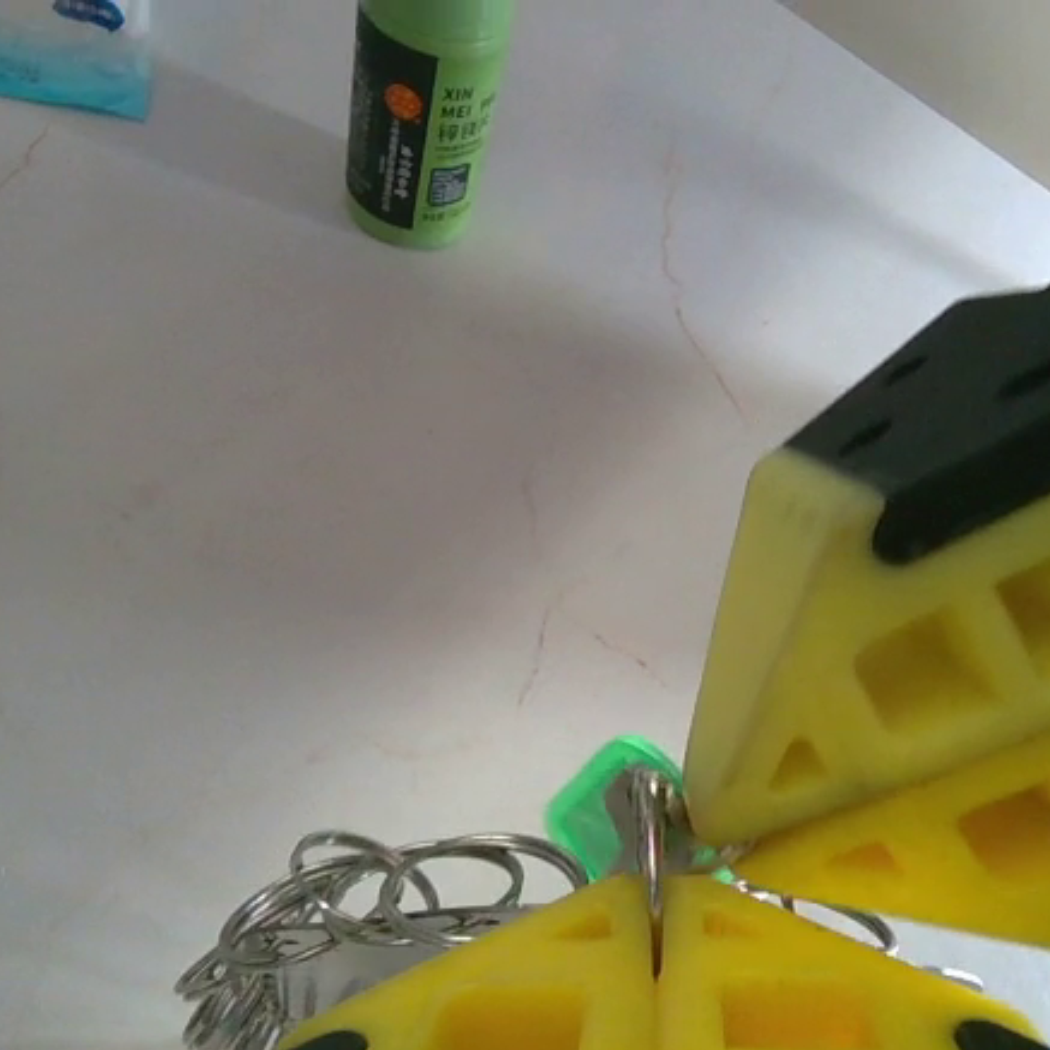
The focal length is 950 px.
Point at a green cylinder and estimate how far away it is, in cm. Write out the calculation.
Location: (428, 54)
Edge pixels: (352, 115), (489, 125)
Size in pixels = sqrt((489 - 352)**2 + (125 - 115)**2) = 137 px
True size ~ 4.8 cm
Distance = focal length * true size / size in pixels = 950 * 4.8 / 137 = 33.3 cm
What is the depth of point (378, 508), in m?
0.311
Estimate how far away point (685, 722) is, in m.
0.309
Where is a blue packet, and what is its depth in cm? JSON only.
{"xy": [75, 54], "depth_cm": 35.8}
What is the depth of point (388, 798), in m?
0.266
